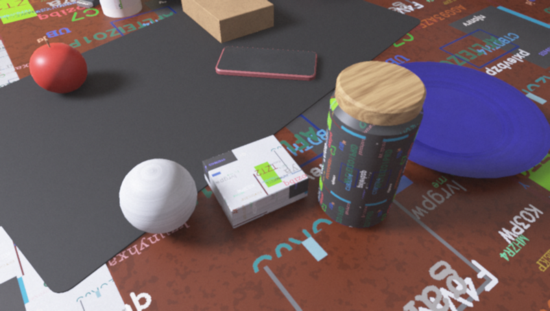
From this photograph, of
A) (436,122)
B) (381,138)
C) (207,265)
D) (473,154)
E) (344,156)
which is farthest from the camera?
(436,122)

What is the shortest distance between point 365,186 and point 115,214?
0.782 feet

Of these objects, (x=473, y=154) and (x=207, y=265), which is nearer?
(x=207, y=265)

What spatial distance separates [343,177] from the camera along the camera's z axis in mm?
322

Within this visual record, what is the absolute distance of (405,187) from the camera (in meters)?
0.40

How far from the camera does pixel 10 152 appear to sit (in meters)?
0.43

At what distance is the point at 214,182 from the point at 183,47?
31.1 centimetres

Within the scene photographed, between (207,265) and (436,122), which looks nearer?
(207,265)

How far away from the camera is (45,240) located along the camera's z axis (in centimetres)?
35.4

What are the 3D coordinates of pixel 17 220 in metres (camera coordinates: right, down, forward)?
(-0.247, 0.062, 0.369)

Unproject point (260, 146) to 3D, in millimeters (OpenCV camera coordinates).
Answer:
(-15, -10, 403)

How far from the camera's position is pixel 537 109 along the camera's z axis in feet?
1.55

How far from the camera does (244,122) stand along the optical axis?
472mm

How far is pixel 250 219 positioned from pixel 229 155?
0.07 m

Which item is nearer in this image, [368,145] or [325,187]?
[368,145]

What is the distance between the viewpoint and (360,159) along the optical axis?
0.982 feet

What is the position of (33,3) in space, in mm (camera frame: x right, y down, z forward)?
(-446, -281, 712)

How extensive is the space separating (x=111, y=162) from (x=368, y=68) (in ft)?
0.95

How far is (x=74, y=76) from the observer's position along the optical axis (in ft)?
1.60

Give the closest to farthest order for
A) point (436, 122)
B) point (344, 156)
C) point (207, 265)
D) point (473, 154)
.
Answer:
point (344, 156), point (207, 265), point (473, 154), point (436, 122)

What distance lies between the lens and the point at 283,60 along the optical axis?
0.56 meters

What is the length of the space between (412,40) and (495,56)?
0.410 ft

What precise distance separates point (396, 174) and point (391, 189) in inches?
0.75
